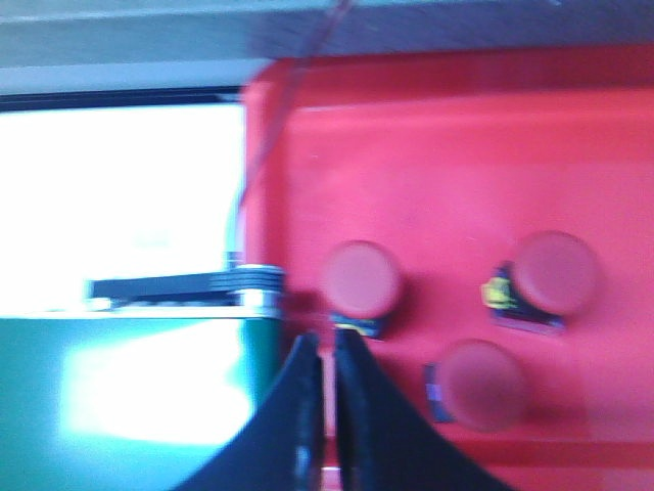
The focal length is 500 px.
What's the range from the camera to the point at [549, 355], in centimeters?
28.8 cm.
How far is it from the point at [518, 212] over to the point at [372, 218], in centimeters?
9.1 cm.
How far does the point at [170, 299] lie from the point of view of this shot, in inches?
10.4 in.
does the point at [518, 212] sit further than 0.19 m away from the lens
Yes.
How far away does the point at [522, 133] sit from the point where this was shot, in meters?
0.334 m.
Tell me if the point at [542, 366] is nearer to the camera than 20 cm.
No.
